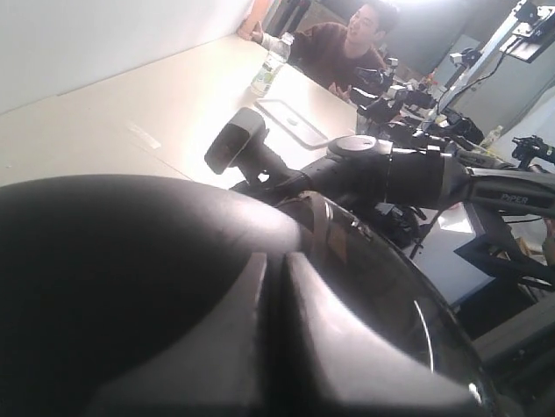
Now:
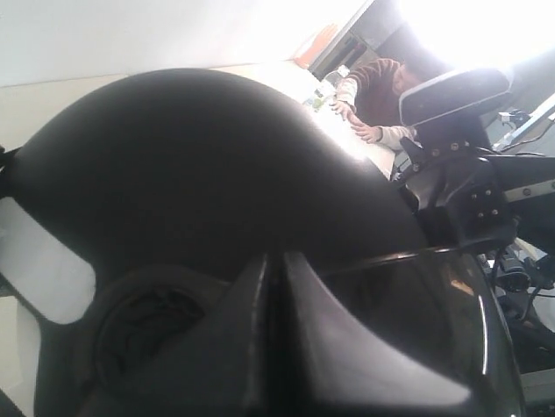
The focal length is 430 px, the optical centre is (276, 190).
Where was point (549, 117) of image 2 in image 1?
[500, 48]
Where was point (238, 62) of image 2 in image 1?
[177, 50]
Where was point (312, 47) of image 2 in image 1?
[253, 16]
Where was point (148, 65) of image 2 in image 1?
[78, 77]
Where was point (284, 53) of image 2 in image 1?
[225, 28]
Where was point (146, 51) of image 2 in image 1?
[71, 64]
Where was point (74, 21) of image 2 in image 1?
out of view
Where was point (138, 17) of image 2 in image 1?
[51, 33]
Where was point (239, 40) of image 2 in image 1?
[173, 28]
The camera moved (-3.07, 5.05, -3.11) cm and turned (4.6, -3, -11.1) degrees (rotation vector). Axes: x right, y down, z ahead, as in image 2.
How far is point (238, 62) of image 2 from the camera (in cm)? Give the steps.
Same point in image 1: (177, 50)
Lens distortion: small
Without the rotation = (177, 50) rotated by (-4.6, 3, 11.1) degrees = (227, 75)
Shift in y = 75 - 62 = 13 px
Pixels from centre = 75 - 190 = -115 px
Depth = (focal length · move down - pixels from centre · move ahead) / shift = (430 · 5.05 - (-115) · (-3.11)) / 13 = (2171.5 - 357.65) / 13 = 1813.85 / 13 = 139.5 cm
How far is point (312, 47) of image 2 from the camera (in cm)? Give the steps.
Same point in image 1: (253, 16)
Lens distortion: small
Without the rotation = (253, 16) rotated by (-4.6, 3, 11.1) degrees = (305, 56)
Shift in y = 56 - 47 = 9 px, too small to triangulate
Depth by eye ≈ 196.4 cm
